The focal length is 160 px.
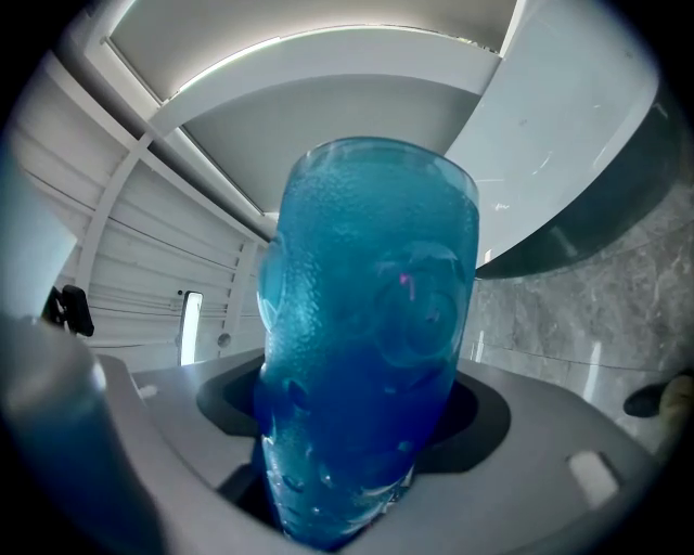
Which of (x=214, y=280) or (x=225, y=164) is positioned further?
(x=214, y=280)

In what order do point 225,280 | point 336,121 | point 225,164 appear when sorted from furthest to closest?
1. point 225,280
2. point 225,164
3. point 336,121

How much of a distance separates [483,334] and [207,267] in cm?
296.2

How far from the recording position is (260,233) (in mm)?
2519

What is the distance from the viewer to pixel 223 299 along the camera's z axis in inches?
81.35

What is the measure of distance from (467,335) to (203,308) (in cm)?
294.9

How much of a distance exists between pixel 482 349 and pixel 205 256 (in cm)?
298.5

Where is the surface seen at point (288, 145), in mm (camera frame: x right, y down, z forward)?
(-433, -961, 1038)

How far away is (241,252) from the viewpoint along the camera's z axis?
7.694 feet

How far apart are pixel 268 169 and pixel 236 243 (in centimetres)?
143.1

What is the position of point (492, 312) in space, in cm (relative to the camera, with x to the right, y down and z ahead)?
(104.1, 29.9, 90.0)

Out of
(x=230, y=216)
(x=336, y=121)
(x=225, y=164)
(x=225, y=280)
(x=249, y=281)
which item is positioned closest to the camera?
(x=336, y=121)

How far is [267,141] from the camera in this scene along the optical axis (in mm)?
991

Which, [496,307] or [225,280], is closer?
[496,307]

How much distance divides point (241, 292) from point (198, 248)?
2.851ft

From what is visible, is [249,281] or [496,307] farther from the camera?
[249,281]

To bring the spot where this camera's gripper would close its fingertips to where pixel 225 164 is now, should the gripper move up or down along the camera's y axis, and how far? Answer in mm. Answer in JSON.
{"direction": "up", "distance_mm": 1055}

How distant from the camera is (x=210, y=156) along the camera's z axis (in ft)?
3.459

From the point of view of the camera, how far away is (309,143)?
101.5 centimetres

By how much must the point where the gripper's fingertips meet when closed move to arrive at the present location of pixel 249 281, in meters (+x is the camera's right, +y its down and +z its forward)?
(-1.668, 0.137, 2.516)

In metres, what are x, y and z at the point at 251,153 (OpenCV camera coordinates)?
(-0.798, -0.993, 1.090)

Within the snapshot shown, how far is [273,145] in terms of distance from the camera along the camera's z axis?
1.035 metres

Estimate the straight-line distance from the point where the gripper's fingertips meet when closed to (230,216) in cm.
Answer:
219.2

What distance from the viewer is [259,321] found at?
2958mm

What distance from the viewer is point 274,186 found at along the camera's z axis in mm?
1526

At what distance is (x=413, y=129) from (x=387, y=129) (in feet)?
0.547

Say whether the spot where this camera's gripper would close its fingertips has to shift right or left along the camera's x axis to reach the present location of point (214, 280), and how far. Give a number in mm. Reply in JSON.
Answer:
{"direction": "left", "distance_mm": 1780}
